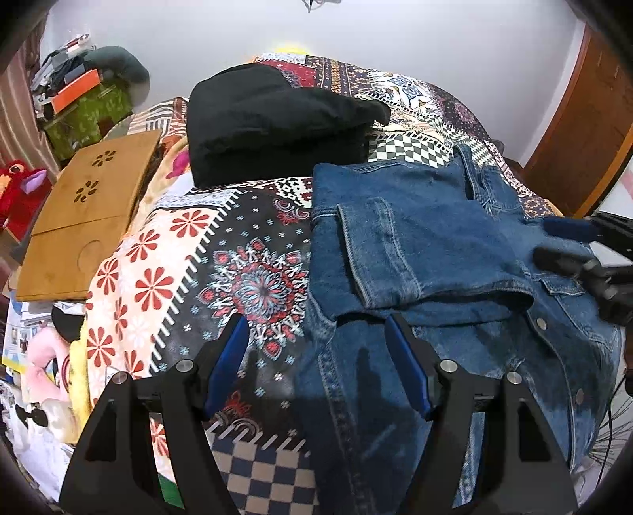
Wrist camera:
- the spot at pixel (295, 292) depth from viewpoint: 20.6 centimeters
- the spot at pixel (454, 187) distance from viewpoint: 30.1 centimeters
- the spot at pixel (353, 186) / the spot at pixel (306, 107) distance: 10.8 centimeters
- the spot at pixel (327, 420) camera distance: 13.2 centimeters
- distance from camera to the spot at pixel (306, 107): 24.0 centimeters
